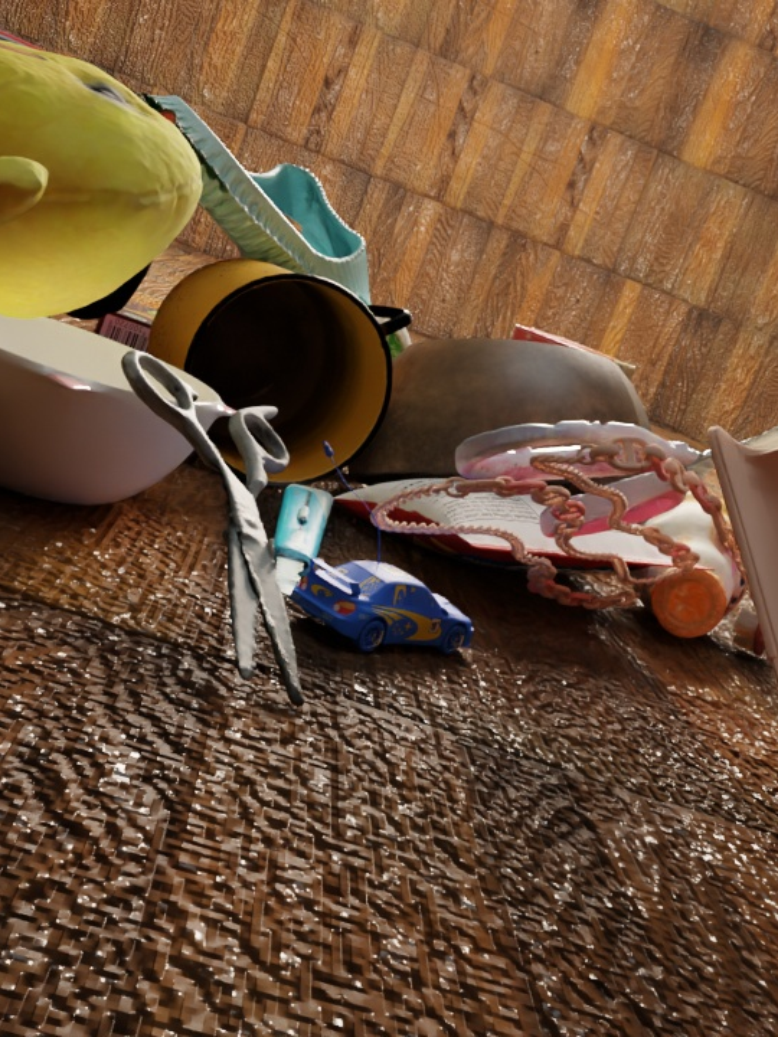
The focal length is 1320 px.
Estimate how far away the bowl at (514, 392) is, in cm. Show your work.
Endpoints: (363, 447), (648, 426)
True span ≈ 15.2 cm
Apparent span = √((648 - 363)² + (447 - 426)²) = 286 px
Depth = focal length × true span / apparent span = 1320 × 15.2 / 286 = 70.2 cm
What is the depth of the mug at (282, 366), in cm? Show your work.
Endpoints: (154, 317), (385, 411)
True span ≈ 12.4 cm
Apparent span = √((385 - 154)² + (411 - 317)²) = 249 px
Depth = focal length × true span / apparent span = 1320 × 12.4 / 249 = 65.7 cm
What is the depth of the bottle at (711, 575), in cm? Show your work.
Endpoints: (692, 494), (692, 638)
True span ≈ 7.3 cm
Apparent span = 638 - 494 = 144 px
Depth = focal length × true span / apparent span = 1320 × 7.3 / 144 = 66.9 cm
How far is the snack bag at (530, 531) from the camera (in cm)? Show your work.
Endpoints: (340, 505), (711, 526)
True span ≈ 17.4 cm
Apparent span = √((711 - 340)² + (526 - 505)²) = 372 px
Depth = focal length × true span / apparent span = 1320 × 17.4 / 372 = 61.7 cm
